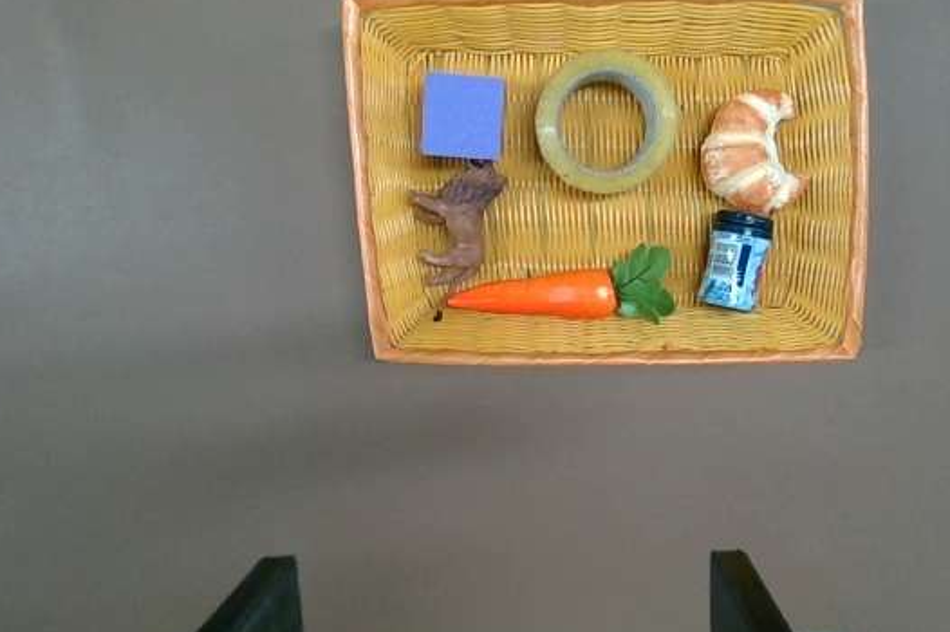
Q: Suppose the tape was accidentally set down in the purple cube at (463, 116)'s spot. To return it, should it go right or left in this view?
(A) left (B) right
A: B
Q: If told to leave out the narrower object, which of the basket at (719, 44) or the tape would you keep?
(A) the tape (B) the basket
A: B
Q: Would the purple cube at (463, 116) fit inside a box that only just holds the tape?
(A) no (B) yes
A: B
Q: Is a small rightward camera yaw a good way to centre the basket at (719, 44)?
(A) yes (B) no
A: A
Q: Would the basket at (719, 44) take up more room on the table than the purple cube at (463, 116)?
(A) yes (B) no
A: A
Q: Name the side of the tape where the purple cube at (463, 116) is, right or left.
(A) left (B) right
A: A
